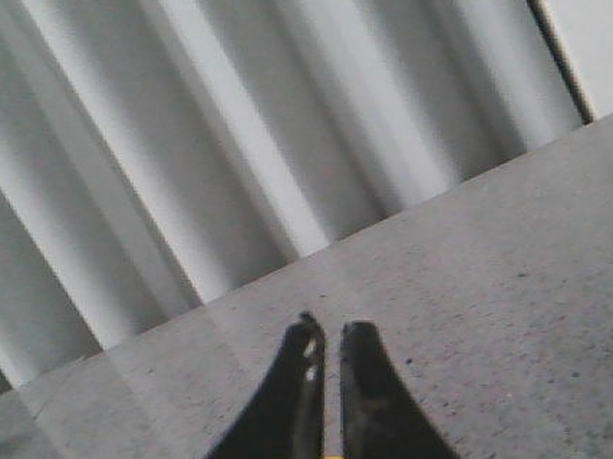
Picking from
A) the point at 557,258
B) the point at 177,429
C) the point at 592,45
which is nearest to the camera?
the point at 557,258

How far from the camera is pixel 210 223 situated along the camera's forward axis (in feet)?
2.320

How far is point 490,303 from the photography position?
1.356ft

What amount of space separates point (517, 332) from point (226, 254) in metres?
0.394

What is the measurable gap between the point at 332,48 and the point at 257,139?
112 millimetres

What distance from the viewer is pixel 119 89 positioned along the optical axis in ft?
2.185

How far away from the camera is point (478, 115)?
67.4cm

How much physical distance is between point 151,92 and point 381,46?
227mm

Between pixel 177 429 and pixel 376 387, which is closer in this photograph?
pixel 376 387

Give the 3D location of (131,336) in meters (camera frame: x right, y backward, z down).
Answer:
(-0.182, -0.750, 0.111)

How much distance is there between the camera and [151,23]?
2.212 ft

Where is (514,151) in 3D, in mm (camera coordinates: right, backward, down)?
(203, -677, -76)

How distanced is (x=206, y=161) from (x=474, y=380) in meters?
0.424

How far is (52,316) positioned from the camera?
78.0 cm

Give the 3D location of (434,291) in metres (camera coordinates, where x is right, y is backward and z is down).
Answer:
(0.085, -0.467, 0.041)

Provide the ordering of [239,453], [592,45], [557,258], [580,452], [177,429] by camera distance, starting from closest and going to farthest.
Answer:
[239,453]
[580,452]
[557,258]
[177,429]
[592,45]

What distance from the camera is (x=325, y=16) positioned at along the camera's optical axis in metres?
0.641

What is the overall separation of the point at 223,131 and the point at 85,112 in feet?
0.457

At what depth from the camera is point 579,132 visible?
619mm

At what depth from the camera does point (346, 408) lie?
87 mm

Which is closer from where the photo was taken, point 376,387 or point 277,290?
point 376,387

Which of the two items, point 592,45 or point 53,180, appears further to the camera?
point 53,180

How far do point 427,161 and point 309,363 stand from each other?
22.83 inches
